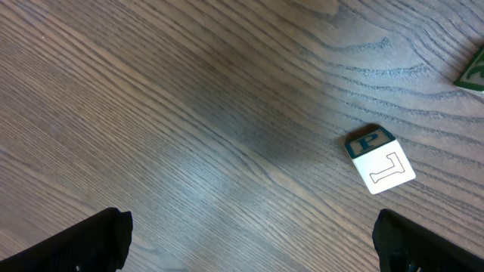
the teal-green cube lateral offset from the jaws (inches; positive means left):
-5.4
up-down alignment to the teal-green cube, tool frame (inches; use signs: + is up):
+1.5
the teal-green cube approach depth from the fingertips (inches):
3.0
